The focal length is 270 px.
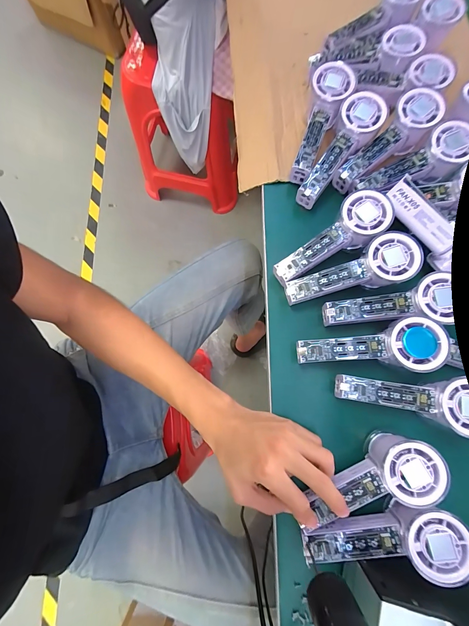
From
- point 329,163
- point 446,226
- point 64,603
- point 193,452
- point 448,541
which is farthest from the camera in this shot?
point 64,603

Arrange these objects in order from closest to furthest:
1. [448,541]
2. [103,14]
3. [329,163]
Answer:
[448,541] → [329,163] → [103,14]

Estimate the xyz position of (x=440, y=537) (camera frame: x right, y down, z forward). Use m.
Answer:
(0.183, 0.199, 0.243)

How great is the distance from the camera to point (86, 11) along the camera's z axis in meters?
1.364

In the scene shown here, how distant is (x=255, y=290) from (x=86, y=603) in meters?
1.200

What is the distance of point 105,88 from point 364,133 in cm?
177.8

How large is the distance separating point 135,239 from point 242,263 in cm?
106.7

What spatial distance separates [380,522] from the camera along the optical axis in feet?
0.884

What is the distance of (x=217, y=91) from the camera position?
770 millimetres

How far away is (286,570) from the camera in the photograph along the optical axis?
0.293 meters

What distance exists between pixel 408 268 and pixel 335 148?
0.588 feet

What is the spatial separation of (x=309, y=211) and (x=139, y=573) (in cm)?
61.3

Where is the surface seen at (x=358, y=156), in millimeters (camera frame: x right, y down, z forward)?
(161, -204, 357)

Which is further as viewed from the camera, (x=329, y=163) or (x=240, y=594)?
(x=240, y=594)

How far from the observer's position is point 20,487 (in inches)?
10.05

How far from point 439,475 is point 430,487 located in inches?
0.56

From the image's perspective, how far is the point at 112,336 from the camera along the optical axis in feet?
1.084

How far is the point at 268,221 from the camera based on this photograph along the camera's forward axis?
1.418ft

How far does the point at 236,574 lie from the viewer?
0.469m

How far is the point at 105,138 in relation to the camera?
1.424 m

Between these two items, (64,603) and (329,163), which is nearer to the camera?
(329,163)

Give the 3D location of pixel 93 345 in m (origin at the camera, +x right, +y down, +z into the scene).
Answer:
(-0.172, 0.039, 0.334)

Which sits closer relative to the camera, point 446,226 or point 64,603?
point 446,226
